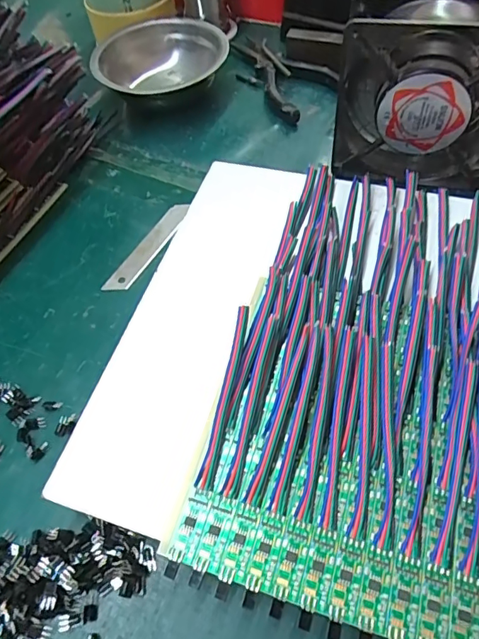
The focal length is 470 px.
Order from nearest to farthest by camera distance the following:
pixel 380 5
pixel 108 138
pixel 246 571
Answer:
pixel 246 571 → pixel 380 5 → pixel 108 138

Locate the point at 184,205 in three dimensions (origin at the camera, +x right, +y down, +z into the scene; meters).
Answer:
(-0.044, -0.092, 0.379)

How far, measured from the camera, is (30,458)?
275 millimetres

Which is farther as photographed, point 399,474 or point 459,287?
point 459,287

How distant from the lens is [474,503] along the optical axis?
0.702 feet

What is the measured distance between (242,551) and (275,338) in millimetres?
108

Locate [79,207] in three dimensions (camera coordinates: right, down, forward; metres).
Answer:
(-0.133, -0.093, 0.388)

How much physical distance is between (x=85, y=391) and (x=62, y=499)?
82 millimetres

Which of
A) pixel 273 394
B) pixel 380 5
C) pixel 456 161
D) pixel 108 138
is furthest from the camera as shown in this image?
pixel 108 138

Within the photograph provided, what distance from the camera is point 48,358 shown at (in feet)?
1.02

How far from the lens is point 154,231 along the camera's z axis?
36.5 cm

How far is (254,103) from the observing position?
0.45 meters

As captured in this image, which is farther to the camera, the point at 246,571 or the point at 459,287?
the point at 459,287

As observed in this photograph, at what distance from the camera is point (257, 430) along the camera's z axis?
240 millimetres

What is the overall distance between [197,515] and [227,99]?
1.269ft

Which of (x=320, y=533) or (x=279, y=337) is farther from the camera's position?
(x=279, y=337)

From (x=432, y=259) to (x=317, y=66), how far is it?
0.27 m

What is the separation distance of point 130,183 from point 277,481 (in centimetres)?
28.3

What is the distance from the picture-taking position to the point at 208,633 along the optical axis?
223 mm

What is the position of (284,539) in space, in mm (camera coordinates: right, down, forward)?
(20, 100, 212)

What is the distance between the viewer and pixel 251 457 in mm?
233

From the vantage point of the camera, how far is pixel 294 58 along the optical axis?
0.46 metres

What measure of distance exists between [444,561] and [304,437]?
0.08m
